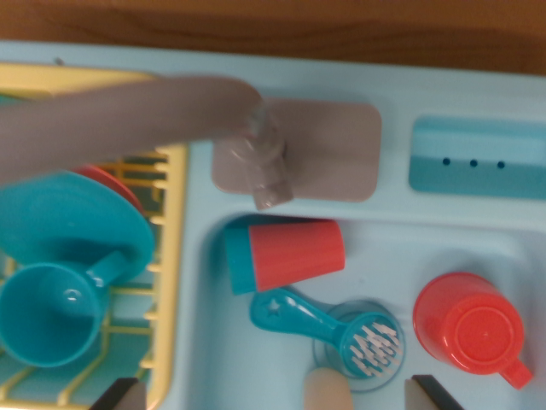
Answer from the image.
Prompt: which is deeper point (330, 193) or point (242, 26)
Response: point (242, 26)

Prompt: which is deeper point (89, 283) or point (374, 284)
Response: point (374, 284)

Prompt: Estimate the real-world distance between point (130, 41) and point (89, 283). Report lengths in millimetres.
Response: 186

Prompt: Next, the distance between point (330, 193) and point (458, 266). Report lengths in millimetres.
Response: 123

Prompt: the depth at point (130, 41)? Report lengths in millimetres.
Response: 378

Prompt: What distance is there between point (242, 26) and point (140, 278)? Report lengths in millimetres.
Response: 191

